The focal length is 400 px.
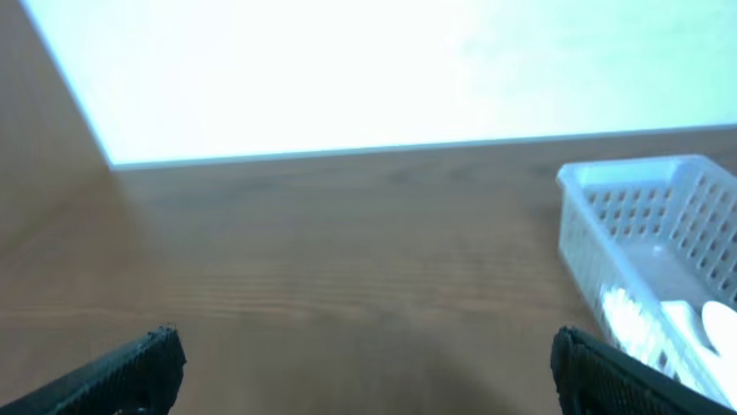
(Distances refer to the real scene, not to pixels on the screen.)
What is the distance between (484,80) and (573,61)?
0.117 m

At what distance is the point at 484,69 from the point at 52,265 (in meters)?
0.613

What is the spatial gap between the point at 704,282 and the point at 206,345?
1.443 ft

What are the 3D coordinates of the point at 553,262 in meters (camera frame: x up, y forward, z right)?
(-0.054, 0.388, 0.182)

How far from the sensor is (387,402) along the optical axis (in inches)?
11.41

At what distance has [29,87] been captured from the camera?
564 millimetres

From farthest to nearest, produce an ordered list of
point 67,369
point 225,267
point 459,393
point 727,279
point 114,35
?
1. point 114,35
2. point 225,267
3. point 67,369
4. point 727,279
5. point 459,393

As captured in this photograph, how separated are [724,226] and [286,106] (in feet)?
1.750

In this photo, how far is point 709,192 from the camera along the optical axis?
332 millimetres

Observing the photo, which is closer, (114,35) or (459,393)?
(459,393)

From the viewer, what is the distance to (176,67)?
587 mm

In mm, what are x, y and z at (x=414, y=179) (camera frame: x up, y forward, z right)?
(39, 548, 63)

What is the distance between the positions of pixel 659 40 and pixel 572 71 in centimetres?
10.8

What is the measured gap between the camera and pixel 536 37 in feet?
1.704

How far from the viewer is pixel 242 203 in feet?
1.795

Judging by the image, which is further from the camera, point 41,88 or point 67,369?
point 41,88

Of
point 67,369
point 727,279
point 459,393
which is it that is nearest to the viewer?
point 459,393

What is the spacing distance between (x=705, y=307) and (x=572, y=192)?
0.427 feet

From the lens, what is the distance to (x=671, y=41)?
51.7 centimetres

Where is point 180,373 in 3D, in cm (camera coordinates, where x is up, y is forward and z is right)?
(-4.2, 9.8, -4.7)

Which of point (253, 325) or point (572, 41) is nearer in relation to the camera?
point (253, 325)

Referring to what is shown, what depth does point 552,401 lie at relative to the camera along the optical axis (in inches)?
10.92

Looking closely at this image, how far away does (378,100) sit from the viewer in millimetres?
588
